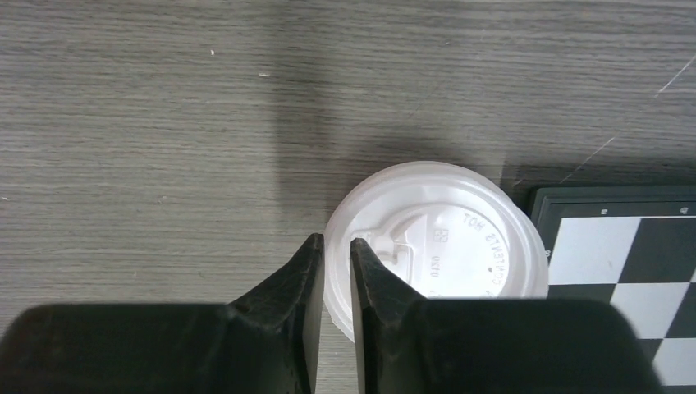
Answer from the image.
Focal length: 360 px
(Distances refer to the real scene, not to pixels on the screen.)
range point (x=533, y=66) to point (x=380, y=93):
6.5 cm
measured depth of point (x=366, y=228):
15.2 cm
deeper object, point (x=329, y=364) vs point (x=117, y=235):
point (x=329, y=364)
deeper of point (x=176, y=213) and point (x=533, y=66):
point (x=176, y=213)
